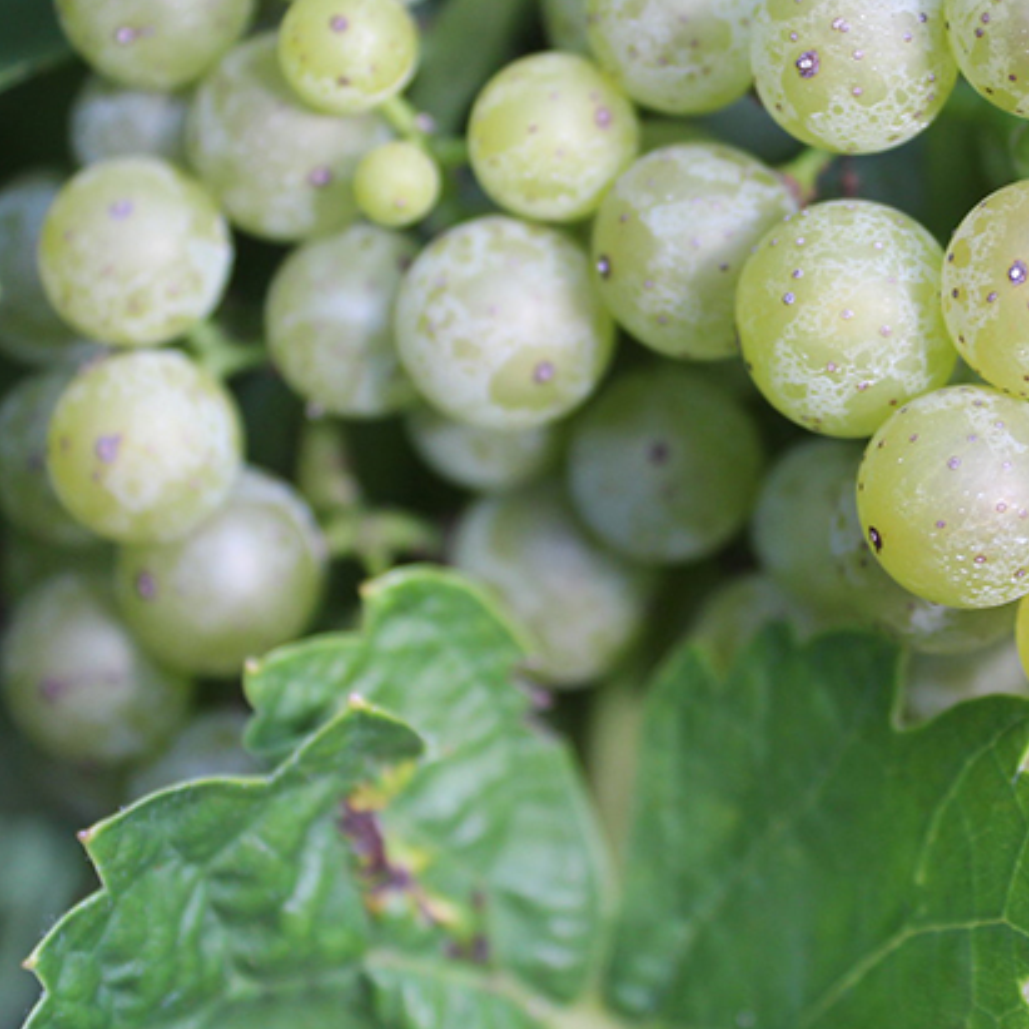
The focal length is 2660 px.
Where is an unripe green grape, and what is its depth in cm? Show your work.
Location: (842, 316)
Endpoints: (839, 436), (847, 201)
Size in pixels = √((847 − 839)² + (436 − 201)²) = 235 px
True size ≈ 1.4 cm
Depth = focal length × true size ÷ size in pixels = 2660 × 1.4 ÷ 235 = 15.8 cm
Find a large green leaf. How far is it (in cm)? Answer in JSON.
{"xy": [506, 892], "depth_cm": 19.8}
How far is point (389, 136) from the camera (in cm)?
18.5
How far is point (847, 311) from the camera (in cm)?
15.7
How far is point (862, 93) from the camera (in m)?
0.159
